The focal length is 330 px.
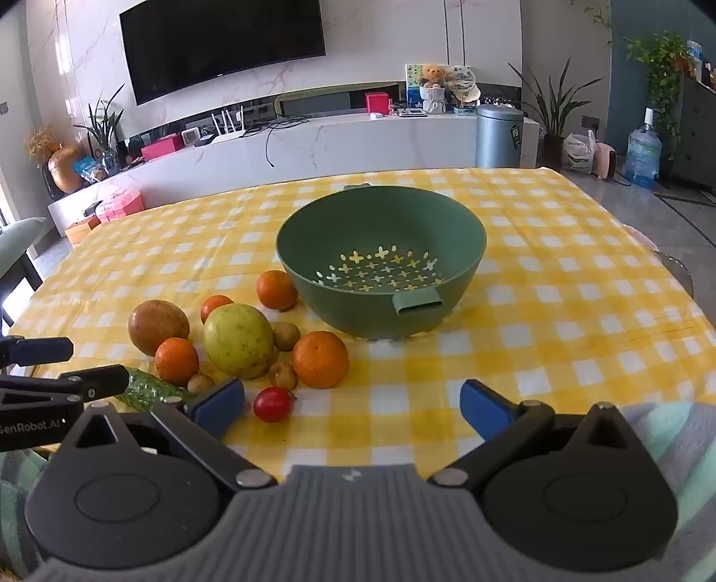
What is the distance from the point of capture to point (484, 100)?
1.652 meters

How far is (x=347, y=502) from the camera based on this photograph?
5.0 cm

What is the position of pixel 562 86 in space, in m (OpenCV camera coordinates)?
(1.347, -1.383, 1.507)

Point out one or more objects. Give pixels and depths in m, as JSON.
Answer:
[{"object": "cherry tomato", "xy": [273, 404], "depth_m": 0.244}, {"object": "tablecloth", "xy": [559, 268], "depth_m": 0.362}, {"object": "colander", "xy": [381, 233], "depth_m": 0.400}]

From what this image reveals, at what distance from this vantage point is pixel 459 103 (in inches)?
64.03

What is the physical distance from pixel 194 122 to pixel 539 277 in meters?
2.165

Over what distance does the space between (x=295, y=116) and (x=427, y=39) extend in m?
0.931

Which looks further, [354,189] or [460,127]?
[460,127]

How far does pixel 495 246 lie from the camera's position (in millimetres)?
409

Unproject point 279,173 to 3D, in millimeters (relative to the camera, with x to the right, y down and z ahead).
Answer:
(-403, -707, 1744)

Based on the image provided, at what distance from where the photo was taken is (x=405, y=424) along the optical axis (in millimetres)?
242

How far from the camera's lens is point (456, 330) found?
0.307 meters

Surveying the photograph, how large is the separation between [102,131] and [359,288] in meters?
2.342

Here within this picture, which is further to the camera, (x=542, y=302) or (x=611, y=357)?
(x=542, y=302)

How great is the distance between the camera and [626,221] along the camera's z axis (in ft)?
4.125

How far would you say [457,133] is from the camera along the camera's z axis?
1.600 metres

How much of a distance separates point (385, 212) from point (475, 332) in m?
0.176

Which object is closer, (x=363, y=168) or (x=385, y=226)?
(x=385, y=226)
